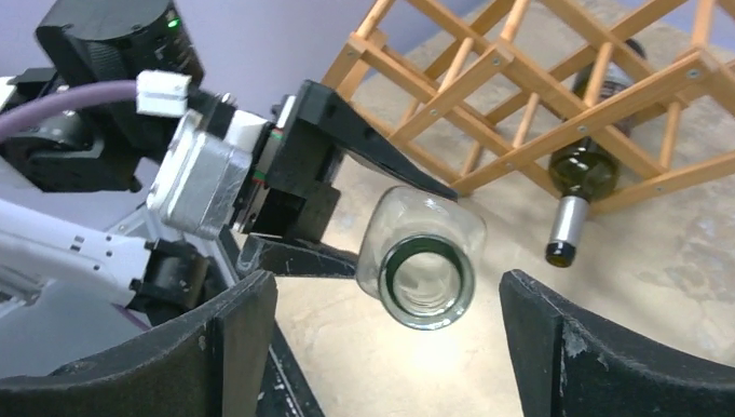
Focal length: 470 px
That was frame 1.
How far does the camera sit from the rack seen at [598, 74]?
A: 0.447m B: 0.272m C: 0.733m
A
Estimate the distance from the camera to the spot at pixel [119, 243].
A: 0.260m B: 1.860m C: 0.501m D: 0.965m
C
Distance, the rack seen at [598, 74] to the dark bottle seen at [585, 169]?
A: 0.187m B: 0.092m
B
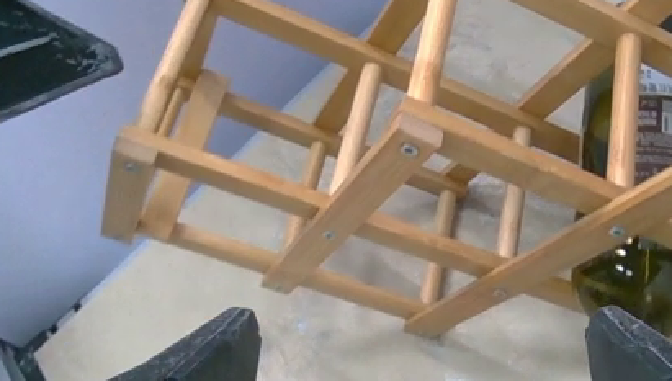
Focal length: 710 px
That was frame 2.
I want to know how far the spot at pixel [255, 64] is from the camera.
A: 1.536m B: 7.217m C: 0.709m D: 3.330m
C
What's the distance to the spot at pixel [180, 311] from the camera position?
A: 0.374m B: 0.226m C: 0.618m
C
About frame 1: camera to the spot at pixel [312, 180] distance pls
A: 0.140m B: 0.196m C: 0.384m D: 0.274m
D
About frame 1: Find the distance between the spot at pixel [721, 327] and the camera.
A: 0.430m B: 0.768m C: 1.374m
A
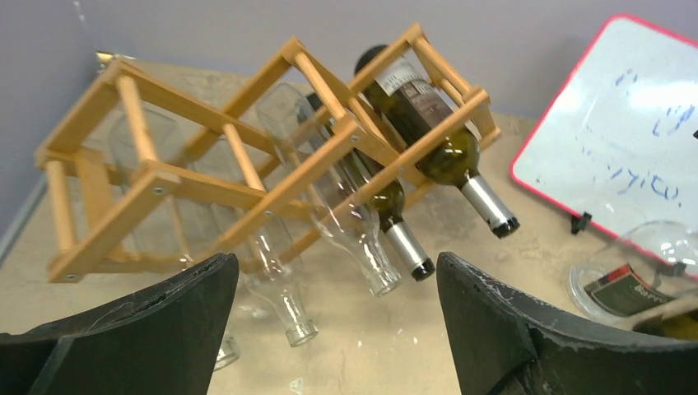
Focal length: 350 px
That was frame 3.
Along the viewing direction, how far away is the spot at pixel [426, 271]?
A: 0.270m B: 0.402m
B
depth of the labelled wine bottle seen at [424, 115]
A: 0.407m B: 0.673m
A
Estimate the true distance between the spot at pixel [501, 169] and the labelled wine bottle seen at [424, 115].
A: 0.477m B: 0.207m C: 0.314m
C
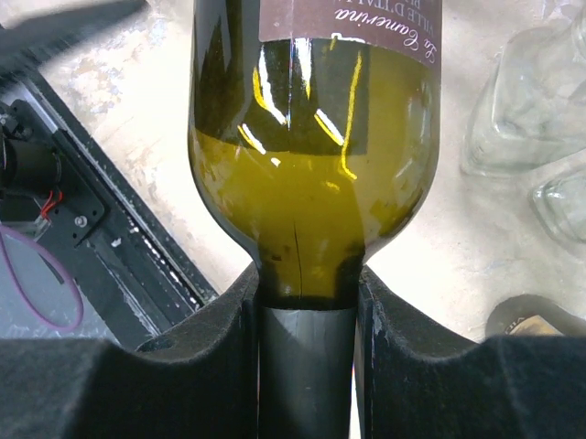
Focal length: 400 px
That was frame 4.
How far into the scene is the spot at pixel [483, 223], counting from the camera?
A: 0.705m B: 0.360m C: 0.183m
B
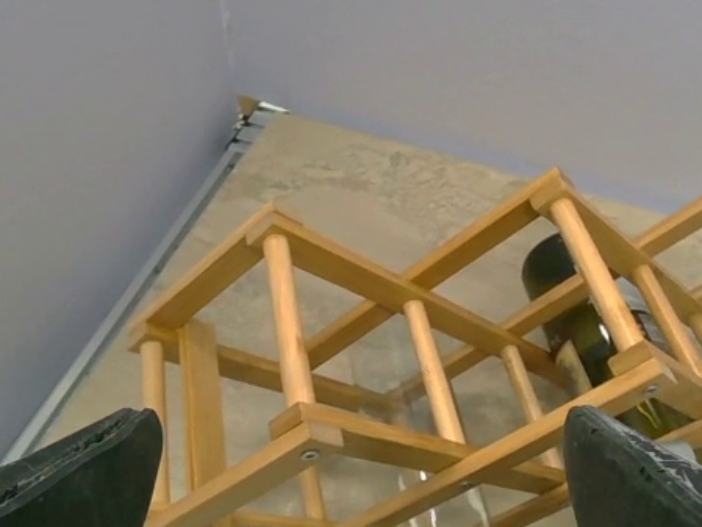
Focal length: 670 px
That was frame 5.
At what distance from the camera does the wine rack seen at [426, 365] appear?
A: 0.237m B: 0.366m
B
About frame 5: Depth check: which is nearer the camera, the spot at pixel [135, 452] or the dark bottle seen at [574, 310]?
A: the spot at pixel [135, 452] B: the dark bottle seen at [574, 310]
A
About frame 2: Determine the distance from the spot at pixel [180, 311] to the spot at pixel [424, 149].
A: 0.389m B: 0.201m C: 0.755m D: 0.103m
A
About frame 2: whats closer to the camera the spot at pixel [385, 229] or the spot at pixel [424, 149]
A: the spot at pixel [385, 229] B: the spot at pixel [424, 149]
B
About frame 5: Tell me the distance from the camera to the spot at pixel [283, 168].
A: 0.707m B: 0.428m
A
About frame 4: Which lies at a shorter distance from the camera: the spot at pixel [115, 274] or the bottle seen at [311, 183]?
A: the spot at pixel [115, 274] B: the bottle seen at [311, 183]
B
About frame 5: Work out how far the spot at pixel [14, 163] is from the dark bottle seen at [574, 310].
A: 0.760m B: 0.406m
B
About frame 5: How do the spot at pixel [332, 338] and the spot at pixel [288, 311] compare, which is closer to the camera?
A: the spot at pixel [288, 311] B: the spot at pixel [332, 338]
A
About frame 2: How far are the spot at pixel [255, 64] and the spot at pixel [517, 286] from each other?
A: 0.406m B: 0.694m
A
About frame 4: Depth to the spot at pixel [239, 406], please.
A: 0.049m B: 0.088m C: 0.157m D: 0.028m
B
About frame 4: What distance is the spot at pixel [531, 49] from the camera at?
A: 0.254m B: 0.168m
B
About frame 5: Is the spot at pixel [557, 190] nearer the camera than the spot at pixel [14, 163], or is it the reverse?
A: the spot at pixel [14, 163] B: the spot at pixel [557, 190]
B
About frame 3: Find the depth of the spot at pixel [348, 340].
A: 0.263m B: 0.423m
B
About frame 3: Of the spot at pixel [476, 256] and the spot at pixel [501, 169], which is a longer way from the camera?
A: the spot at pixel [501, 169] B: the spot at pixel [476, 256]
A
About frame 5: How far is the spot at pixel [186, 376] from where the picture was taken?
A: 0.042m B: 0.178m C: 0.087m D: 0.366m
D
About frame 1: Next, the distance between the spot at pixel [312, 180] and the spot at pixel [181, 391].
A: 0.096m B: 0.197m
B
